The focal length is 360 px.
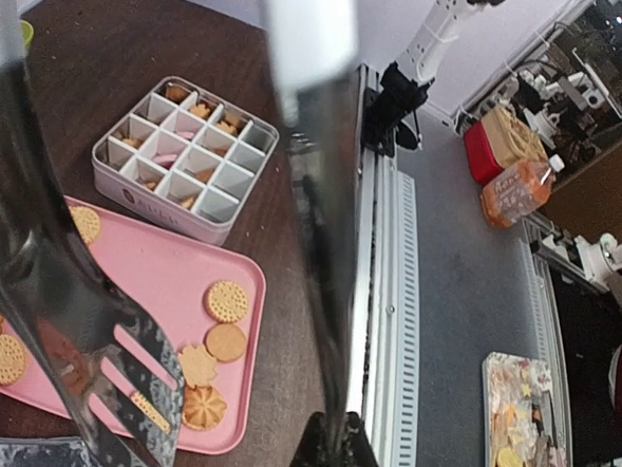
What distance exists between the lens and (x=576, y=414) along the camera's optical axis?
1.835 ft

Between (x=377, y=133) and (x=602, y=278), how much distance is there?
0.803 metres

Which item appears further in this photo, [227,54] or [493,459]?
[227,54]

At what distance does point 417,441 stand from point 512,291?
1.279 feet

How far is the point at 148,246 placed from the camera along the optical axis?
0.368m

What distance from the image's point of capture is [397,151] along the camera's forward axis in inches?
26.12

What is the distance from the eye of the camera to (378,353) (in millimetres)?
430

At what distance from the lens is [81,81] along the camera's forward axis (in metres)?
0.429

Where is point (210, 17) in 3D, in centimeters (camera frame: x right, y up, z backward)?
(-21.6, 45.5, -63.9)

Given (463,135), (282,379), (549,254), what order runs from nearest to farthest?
(282,379) → (549,254) → (463,135)

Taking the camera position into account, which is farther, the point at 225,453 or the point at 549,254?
the point at 549,254

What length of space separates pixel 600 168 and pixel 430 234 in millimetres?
2666

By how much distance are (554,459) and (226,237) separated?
2.026 feet

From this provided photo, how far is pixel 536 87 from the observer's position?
42.13 inches

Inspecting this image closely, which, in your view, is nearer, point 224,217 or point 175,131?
point 224,217

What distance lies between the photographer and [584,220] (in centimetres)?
218.5

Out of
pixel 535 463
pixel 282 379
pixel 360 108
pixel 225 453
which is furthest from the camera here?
pixel 360 108

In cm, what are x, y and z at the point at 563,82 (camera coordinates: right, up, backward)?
(61.4, 37.9, -66.9)

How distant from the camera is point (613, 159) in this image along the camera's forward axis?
6.705 feet

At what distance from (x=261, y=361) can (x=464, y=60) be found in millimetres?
785

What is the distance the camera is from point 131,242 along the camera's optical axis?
361mm

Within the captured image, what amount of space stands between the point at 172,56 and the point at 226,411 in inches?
21.60

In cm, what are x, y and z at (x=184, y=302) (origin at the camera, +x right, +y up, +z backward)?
(-13.5, -7.2, -35.7)
